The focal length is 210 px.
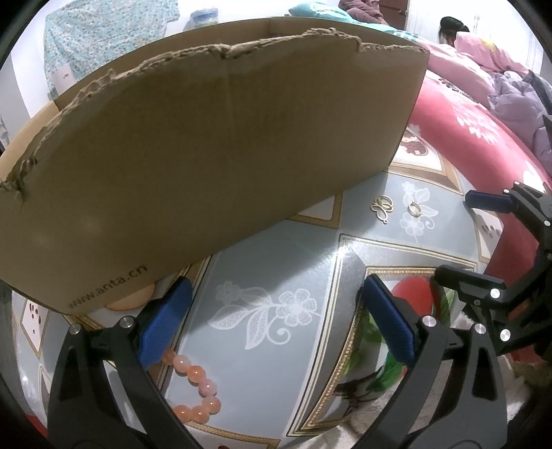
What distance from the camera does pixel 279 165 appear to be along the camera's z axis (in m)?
0.096

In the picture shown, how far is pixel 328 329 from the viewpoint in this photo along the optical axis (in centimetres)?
10.1

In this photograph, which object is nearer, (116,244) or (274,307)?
(116,244)

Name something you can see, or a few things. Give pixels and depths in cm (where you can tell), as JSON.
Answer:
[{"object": "back wall", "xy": [29, 57]}, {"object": "orange bead bracelet", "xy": [193, 390]}, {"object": "brown cardboard box", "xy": [214, 145], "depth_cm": 7.0}, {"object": "patterned tabletop", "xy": [269, 273], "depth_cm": 12.0}, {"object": "ring", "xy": [414, 208]}]

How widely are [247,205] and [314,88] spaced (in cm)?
6.4

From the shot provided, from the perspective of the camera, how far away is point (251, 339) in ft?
0.323

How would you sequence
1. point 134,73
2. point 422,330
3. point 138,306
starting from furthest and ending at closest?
point 138,306
point 422,330
point 134,73

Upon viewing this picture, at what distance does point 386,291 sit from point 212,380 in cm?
10.1

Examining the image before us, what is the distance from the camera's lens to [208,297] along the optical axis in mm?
111

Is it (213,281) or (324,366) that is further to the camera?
(213,281)

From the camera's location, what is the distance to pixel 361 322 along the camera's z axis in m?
0.102

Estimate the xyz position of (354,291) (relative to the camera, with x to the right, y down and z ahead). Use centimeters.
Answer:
(4.5, 4.1, 11.2)

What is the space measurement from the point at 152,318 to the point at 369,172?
0.170 metres

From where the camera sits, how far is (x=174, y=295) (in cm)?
8.9

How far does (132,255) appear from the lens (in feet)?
0.283

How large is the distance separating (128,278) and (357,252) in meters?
0.140

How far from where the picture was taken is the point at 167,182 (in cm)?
7.0

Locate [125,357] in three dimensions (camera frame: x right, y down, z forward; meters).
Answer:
(-0.051, 0.046, 0.046)
